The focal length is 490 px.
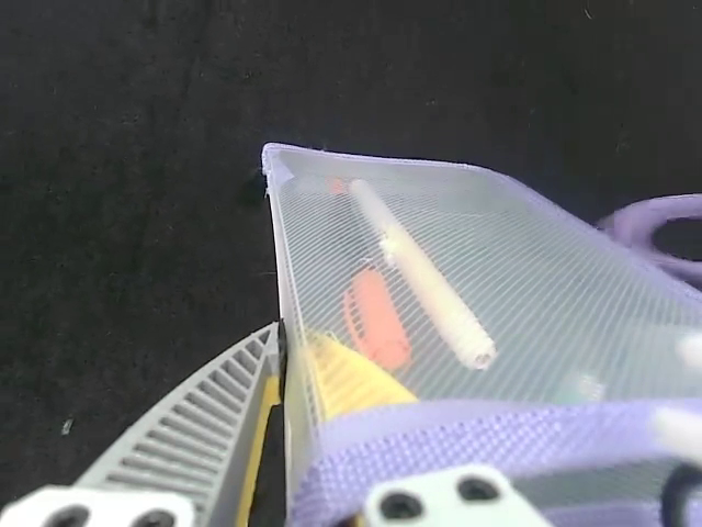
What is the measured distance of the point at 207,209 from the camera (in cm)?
29.1

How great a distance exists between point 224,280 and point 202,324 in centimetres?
2.8

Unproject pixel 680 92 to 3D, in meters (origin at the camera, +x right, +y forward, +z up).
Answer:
(0.214, 0.322, 0.110)

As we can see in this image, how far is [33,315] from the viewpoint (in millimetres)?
277

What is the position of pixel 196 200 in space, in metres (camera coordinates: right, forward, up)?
(-0.090, 0.291, 0.036)

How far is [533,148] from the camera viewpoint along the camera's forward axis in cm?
30.9

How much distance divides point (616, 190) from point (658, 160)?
1.38 inches

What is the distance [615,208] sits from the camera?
30.9cm

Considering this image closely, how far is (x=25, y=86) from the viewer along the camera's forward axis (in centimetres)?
29.1

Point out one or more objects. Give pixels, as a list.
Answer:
- cream pen [422, 275]

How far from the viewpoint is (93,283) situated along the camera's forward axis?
0.924ft

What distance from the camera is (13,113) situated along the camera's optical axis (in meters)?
0.288

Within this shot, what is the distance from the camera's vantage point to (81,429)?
0.272 m

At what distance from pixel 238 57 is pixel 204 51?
2.1 cm

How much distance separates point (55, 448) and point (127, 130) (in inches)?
7.19
